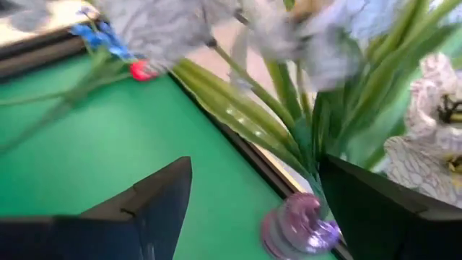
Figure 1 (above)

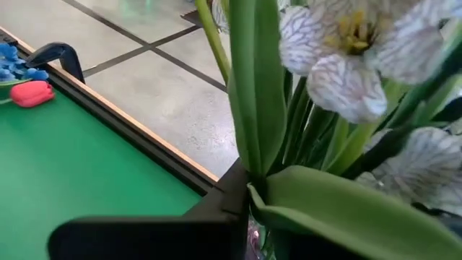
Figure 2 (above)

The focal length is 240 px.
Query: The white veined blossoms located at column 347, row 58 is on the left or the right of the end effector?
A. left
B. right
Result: B.
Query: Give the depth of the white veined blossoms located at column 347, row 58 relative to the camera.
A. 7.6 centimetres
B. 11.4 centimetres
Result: A.
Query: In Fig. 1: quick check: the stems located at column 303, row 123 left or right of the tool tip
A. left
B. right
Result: B.
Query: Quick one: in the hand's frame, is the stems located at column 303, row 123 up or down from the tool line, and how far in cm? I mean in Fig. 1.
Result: up 1.8 centimetres
